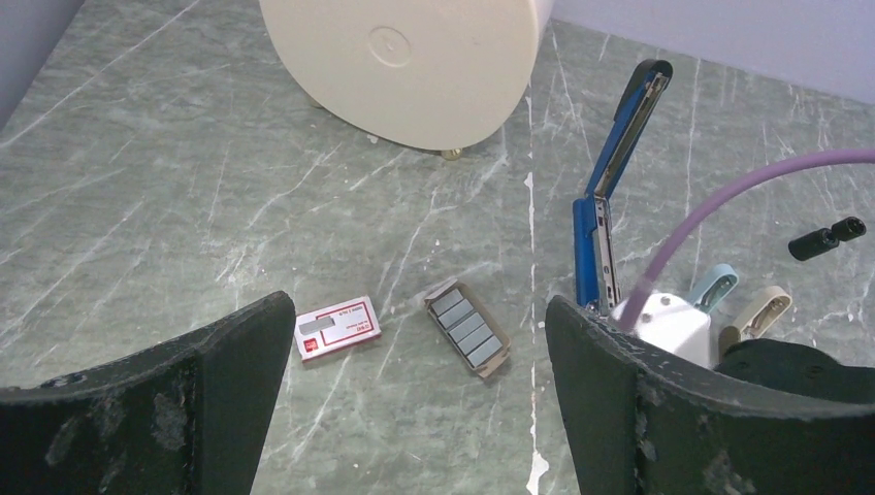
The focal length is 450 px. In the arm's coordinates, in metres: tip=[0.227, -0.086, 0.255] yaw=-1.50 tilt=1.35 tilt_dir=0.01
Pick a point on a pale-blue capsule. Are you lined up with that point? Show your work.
Pale-blue capsule: pixel (713, 284)
Where the gripper would land, going straight down: (357, 399)
Offset right in the picture ≈ 0.323 m
Offset up in the picture ≈ 0.108 m
Picture right, in the arm's axes = (cos(yaw), sin(yaw)) = (cos(-1.50), sin(-1.50)) = (0.071, -0.997)
Picture up, in the arm's axes = (-sin(yaw), cos(yaw)) = (0.997, 0.071)
Move = offset right × picture right + offset up × picture up = 0.323 × (0.071, -0.997) + 0.108 × (0.997, 0.071) = (0.131, -0.314) m
New position = tip + move = (0.227, -0.086) + (0.131, -0.314) = (0.358, -0.400) m
Length of the move = √(0.131² + (-0.314)²) = 0.340 m
Lined up (within 0.02 m)? 0.340 ≥ 0.02, so no
